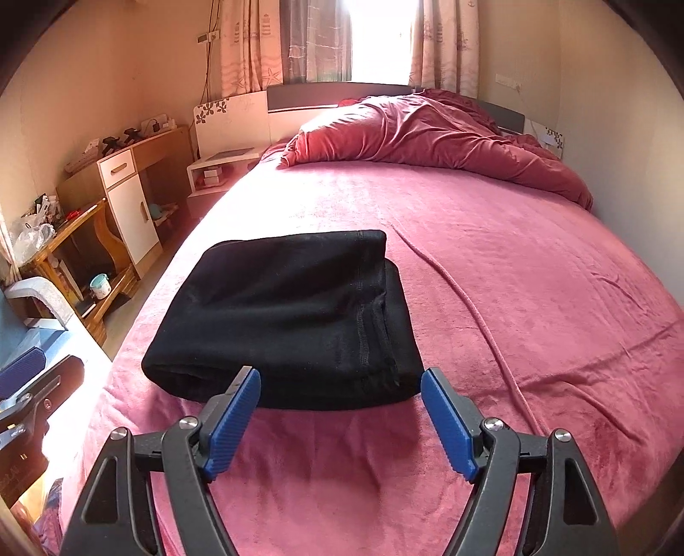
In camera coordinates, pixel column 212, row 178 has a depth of 1448 mm.
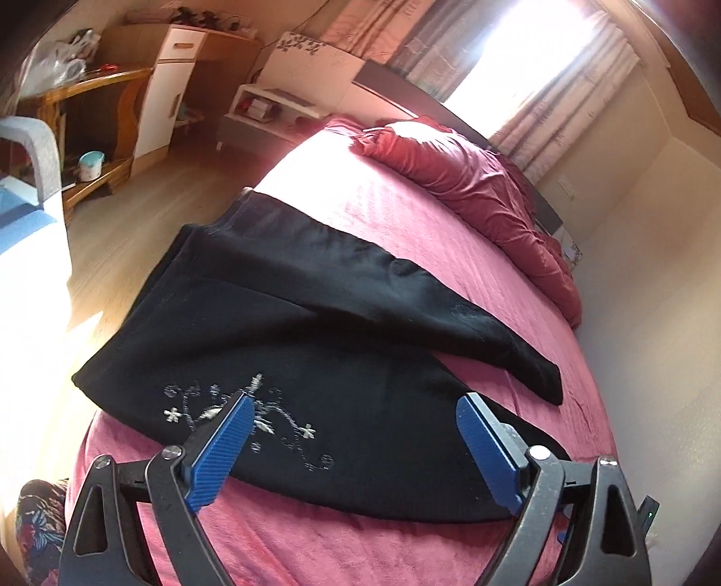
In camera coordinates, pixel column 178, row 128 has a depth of 1044 mm.
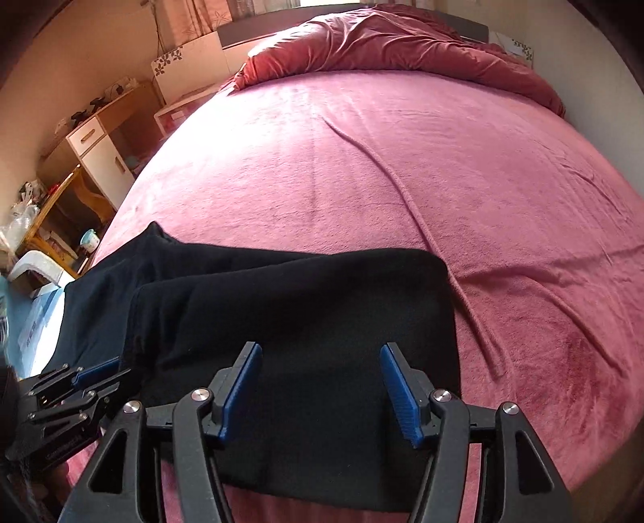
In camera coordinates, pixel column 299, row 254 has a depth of 198 mm.
